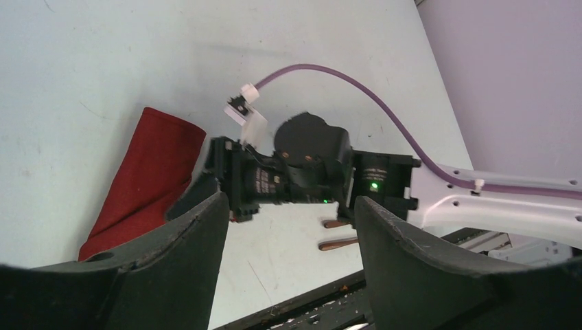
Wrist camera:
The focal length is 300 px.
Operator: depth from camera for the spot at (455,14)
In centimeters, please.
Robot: Around 85.3 cm
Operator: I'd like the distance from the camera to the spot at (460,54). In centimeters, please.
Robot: Around 85.2 cm
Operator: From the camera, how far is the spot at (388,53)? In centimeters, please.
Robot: Around 75.2 cm
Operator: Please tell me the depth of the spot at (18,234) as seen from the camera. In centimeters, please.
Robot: Around 32.0 cm
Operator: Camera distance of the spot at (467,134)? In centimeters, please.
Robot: Around 83.9 cm
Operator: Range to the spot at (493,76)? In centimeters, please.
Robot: Around 78.6 cm
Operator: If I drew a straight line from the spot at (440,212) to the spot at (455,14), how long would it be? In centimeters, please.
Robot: Around 82.6 cm
